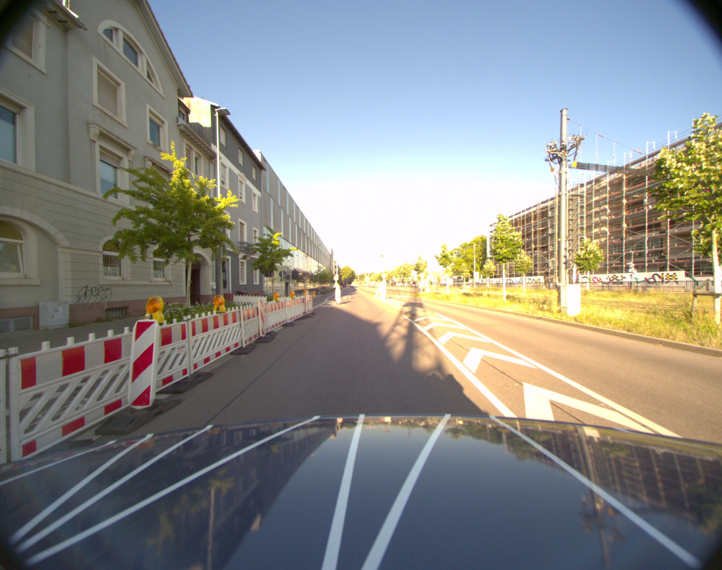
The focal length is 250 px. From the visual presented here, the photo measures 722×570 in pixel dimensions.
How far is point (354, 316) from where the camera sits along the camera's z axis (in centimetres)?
1356

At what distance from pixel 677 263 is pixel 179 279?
2315 inches

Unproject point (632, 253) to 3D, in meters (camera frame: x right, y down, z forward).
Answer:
(44.03, -5.54, 41.30)

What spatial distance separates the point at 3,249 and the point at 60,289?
5.67 feet

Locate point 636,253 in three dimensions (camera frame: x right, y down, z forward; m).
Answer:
(41.30, -5.16, 38.18)

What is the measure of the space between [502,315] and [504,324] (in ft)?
9.37

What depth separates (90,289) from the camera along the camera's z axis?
32.8ft

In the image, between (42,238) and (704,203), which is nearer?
(704,203)

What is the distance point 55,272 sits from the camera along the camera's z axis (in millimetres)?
8940

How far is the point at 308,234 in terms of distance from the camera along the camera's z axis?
200ft

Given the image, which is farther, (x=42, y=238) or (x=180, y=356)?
(x=42, y=238)

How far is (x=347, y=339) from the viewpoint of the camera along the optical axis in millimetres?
7895

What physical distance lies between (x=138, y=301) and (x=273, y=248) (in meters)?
9.62

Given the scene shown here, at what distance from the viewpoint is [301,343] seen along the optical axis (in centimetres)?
760

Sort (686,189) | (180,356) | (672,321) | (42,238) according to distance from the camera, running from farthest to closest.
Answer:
(42,238) → (672,321) → (686,189) → (180,356)

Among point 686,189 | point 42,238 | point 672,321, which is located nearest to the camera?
point 686,189

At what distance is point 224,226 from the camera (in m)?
10.4

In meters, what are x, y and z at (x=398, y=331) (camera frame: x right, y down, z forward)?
(1.28, 1.55, 8.91)

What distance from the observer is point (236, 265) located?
22580 millimetres

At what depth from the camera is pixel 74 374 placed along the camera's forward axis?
102 inches

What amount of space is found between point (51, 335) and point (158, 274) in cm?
595

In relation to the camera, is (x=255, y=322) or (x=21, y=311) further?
(x=21, y=311)

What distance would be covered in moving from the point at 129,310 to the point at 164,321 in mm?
4655
